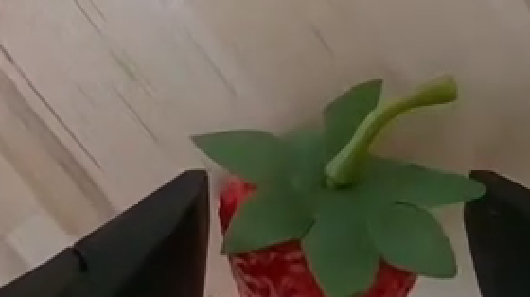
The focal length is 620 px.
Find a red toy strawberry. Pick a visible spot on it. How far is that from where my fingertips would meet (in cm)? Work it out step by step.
Where the fingertips would meet: pixel (350, 203), depth ≈ 11.0 cm
Red toy strawberry: pixel (334, 241), depth ≈ 9.2 cm
Ahead = object depth − fingertip depth = 9.2 − 11.0 = -1.8 cm
Right of the fingertips ≈ -0.4 cm
Down from the fingertips ≈ 0.3 cm
Straight-line distance = √(ahead² + right² + down²) = √((-1.8)² + (-0.4)² + 0.3²) = 1.9 cm
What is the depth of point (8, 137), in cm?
11.1
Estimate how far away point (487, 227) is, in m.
0.096
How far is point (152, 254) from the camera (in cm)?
7.3
